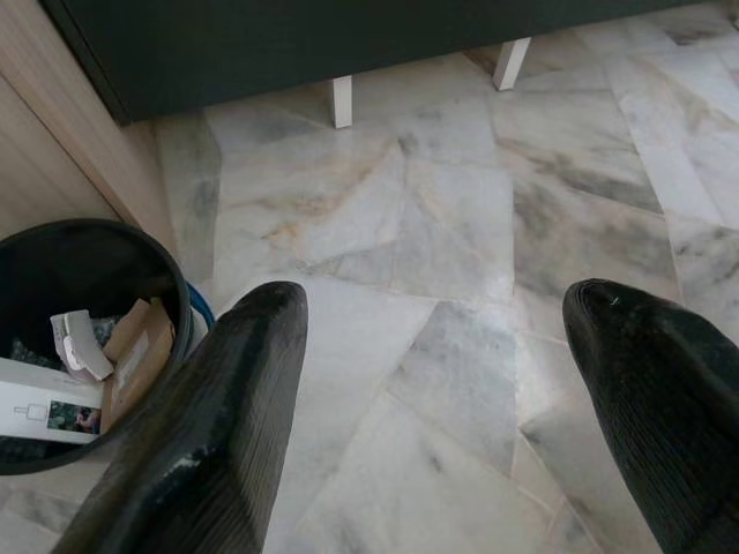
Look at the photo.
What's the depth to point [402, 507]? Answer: Around 71 cm.
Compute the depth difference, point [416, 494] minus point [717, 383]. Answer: 66 cm farther.
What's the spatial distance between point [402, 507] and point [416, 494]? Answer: approx 3 cm
